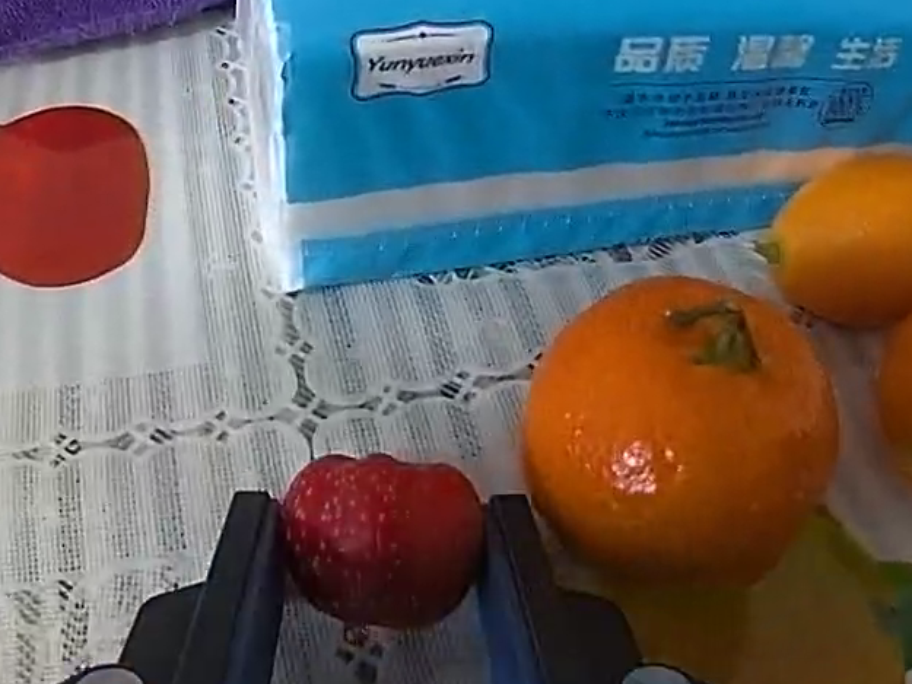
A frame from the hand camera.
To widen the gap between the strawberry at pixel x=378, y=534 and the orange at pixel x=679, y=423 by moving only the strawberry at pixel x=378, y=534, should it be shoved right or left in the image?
left

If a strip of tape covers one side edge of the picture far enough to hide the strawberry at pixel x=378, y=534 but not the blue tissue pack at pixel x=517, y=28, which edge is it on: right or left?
left

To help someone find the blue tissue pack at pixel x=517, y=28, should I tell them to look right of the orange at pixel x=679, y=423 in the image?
no

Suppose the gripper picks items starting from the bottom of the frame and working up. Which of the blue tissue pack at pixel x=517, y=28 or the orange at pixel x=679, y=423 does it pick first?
the orange

